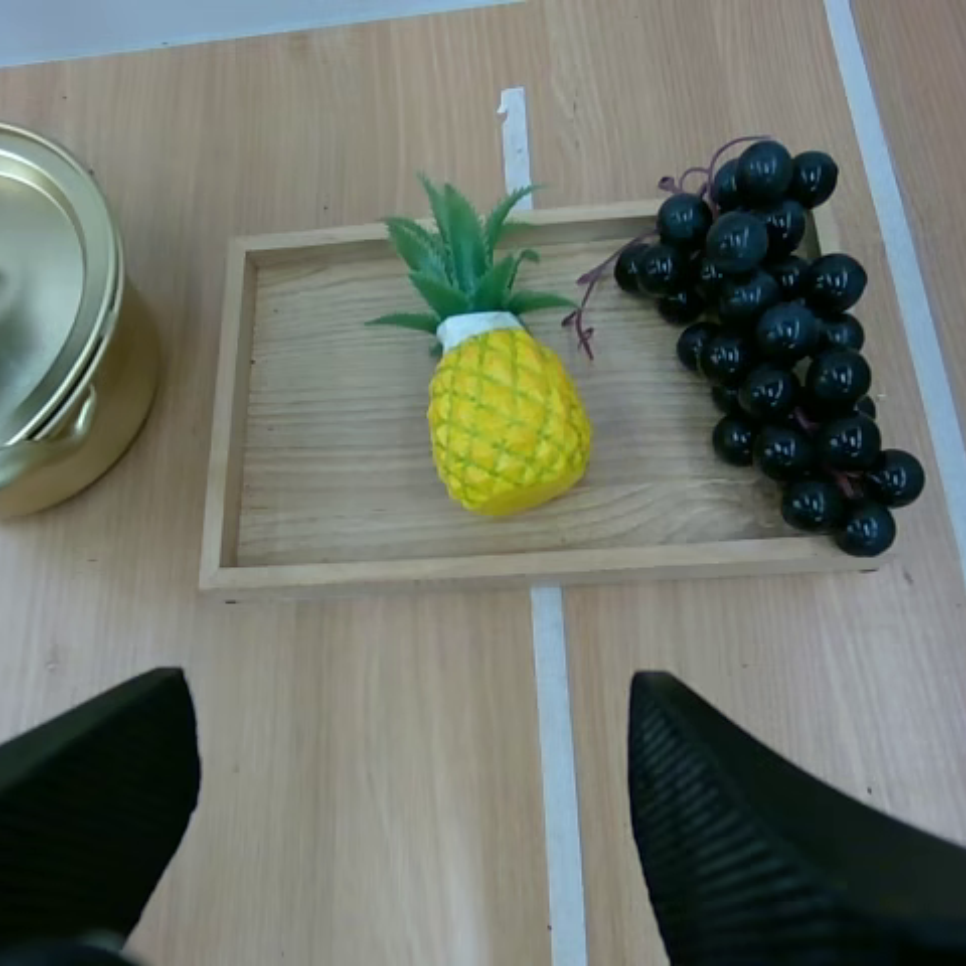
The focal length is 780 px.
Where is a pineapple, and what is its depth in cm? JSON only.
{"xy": [508, 417], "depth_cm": 26.3}
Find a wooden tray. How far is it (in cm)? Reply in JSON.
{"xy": [329, 502], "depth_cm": 32.2}
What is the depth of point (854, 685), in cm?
28.8
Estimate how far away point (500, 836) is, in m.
0.284
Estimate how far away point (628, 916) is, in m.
0.272
